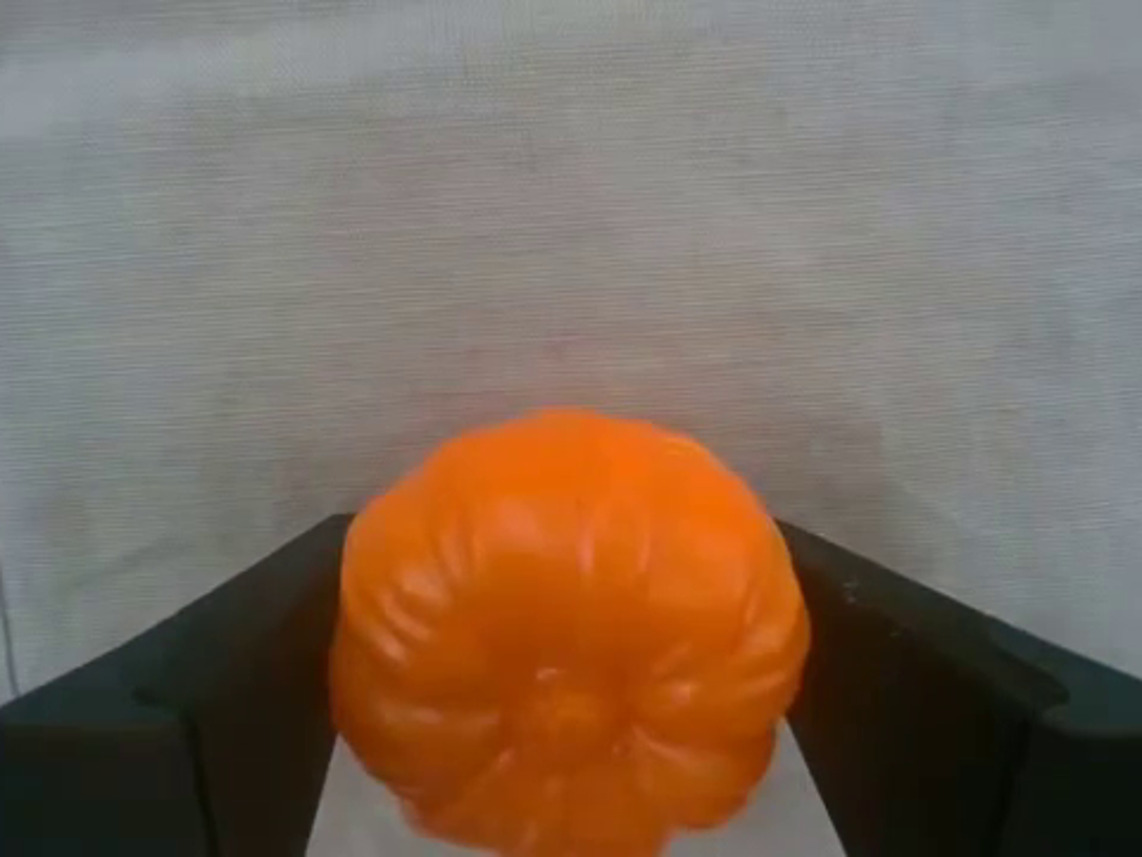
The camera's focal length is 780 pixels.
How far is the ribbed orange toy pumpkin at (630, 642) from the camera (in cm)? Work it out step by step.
Physical span ≈ 4.7 cm
Opposite edges: (342, 609), (803, 663)
Apparent span = sqrt((803 - 342)^2 + (663 - 609)^2) = 464 px
Distance = focal length * physical span / apparent span = 780 * 4.7 / 464 = 7.9 cm
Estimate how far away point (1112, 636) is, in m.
0.109
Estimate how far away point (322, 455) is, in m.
0.108
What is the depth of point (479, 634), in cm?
7.6
